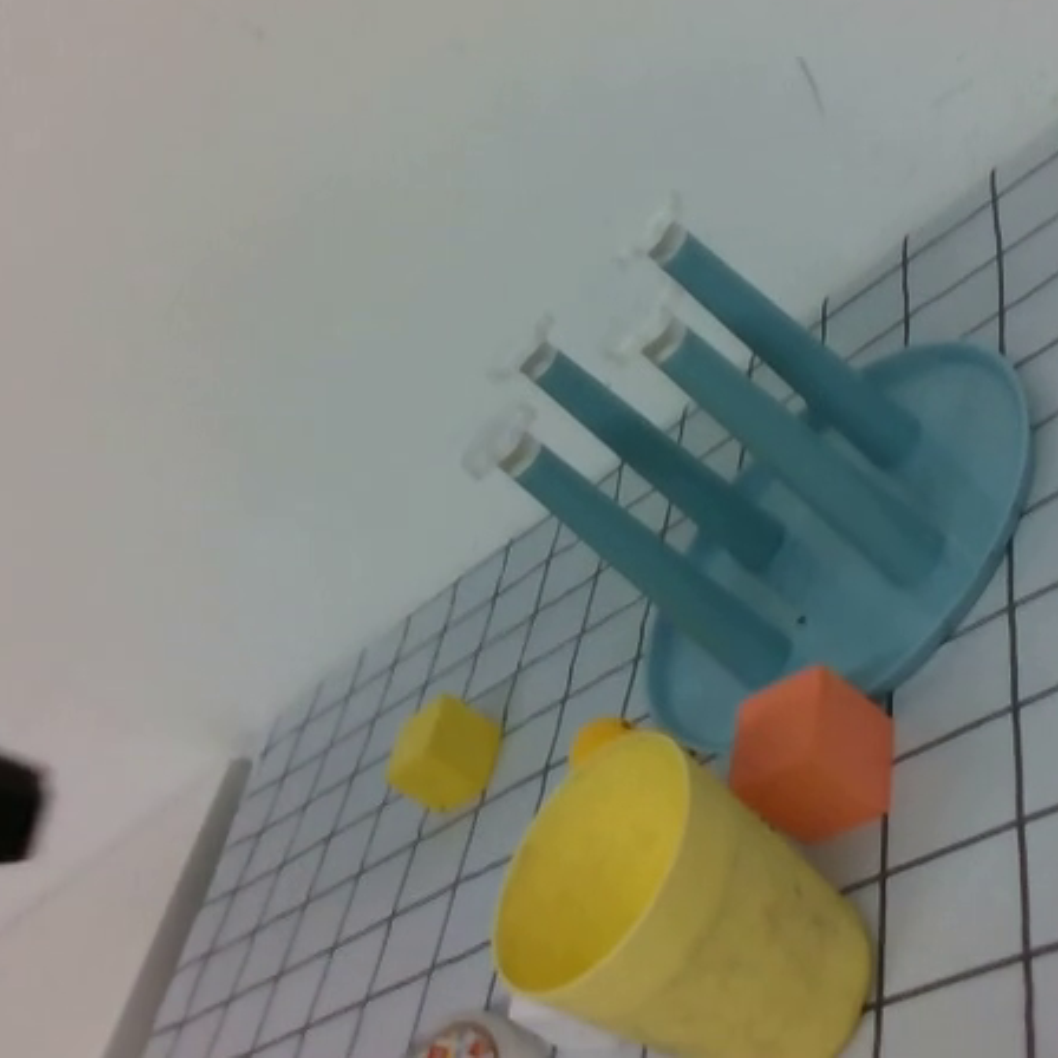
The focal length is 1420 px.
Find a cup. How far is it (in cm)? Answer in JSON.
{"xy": [681, 917], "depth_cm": 31.8}
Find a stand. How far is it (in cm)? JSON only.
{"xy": [948, 456], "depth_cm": 45.6}
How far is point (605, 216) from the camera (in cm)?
59.1
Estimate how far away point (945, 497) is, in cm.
44.5
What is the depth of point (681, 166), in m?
0.572
